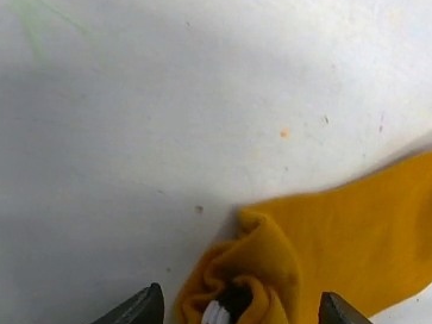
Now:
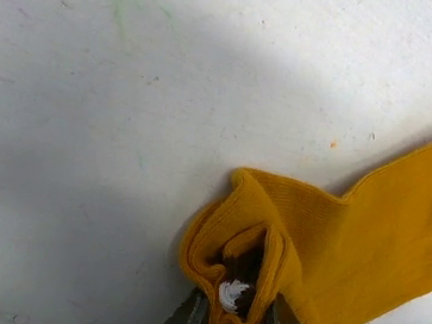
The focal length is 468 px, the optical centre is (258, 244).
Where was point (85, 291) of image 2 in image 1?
[44, 308]
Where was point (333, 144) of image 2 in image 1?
[284, 133]
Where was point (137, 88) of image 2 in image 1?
[64, 108]
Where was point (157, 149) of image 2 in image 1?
[96, 164]
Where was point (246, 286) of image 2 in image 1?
moved
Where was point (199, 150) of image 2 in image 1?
[140, 159]
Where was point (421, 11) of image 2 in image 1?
out of view
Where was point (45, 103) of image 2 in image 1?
out of view
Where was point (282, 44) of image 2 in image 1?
[212, 42]
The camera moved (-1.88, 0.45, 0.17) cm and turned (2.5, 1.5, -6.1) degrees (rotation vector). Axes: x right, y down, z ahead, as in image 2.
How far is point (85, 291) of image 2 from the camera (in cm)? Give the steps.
In image 1: (44, 308)
Lens distortion: small
Corrected for the turn = (44, 308) rotated by (-2.5, -1.5, 6.1) degrees = (21, 306)
Parallax in x = 21 - 85 = -64 px
Pixels from centre = 21 - 258 = -237 px
Depth = (focal length * move right - pixels from centre * move ahead) / parallax = (468 * (-1.88) - (-237) * 0.17) / (-64) = (-879.84 - (-40.29)) / (-64) = -839.55 / (-64) = 13.1 cm
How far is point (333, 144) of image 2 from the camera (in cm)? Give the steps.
In image 1: (284, 133)
Lens distortion: small
Corrected for the turn = (284, 133) rotated by (-2.5, -1.5, 6.1) degrees = (282, 157)
Parallax in x = 282 - 333 = -51 px
Pixels from centre = 282 - 258 = 24 px
Depth = (focal length * move right - pixels from centre * move ahead) / parallax = (468 * (-1.88) - 24 * 0.17) / (-51) = (-879.84 - 4.08) / (-51) = -883.92 / (-51) = 17.3 cm
